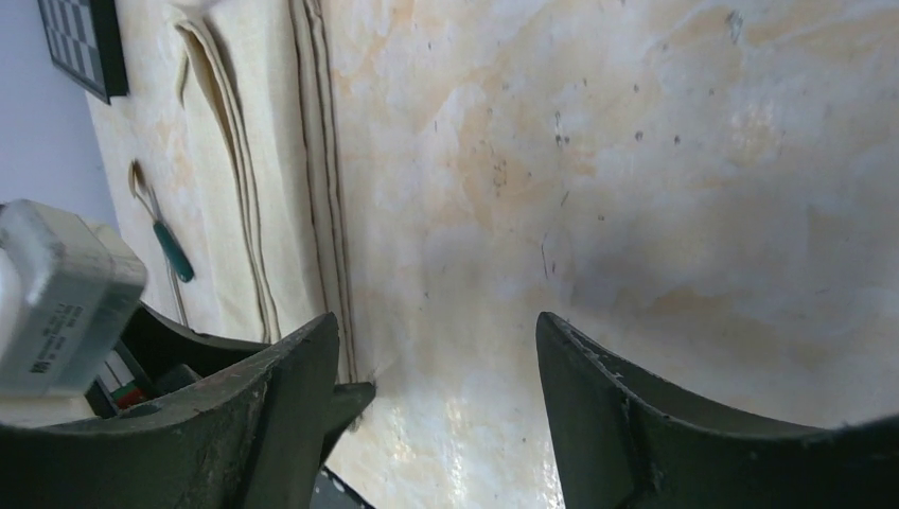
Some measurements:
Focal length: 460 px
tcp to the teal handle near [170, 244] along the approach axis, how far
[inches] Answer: 9.1 inches.
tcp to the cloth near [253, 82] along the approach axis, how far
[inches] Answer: 6.4 inches.
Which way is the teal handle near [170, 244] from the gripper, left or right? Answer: It's left for the teal handle near [170, 244].
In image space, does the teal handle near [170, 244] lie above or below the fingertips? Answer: In the photo, the teal handle near [170, 244] is above the fingertips.
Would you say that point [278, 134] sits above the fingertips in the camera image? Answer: Yes.
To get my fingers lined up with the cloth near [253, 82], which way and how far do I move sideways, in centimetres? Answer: It's 10.7 centimetres to the left.
